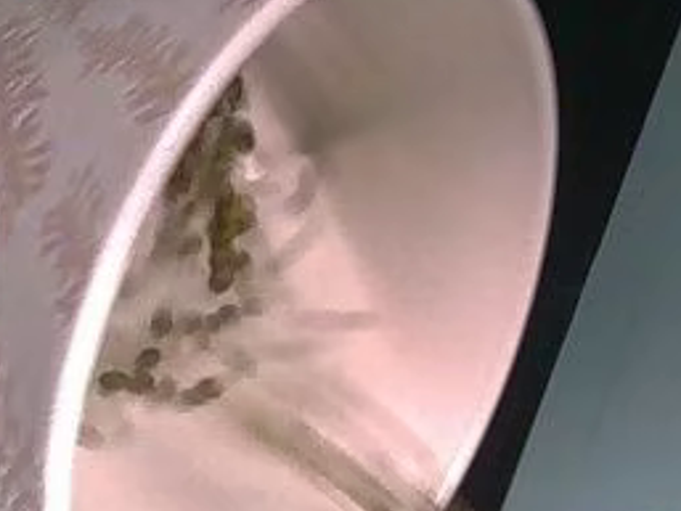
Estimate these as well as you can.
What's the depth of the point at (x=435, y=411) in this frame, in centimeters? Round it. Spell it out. Twenty-three centimetres.
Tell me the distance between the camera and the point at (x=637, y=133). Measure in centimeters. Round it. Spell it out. Forty-eight centimetres.
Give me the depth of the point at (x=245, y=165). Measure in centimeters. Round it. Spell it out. Twenty-three centimetres.
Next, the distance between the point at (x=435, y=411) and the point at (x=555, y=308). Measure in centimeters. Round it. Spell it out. Twenty-five centimetres.
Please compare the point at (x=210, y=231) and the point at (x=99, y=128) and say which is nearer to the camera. The point at (x=99, y=128).
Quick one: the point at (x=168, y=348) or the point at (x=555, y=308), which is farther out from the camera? The point at (x=555, y=308).
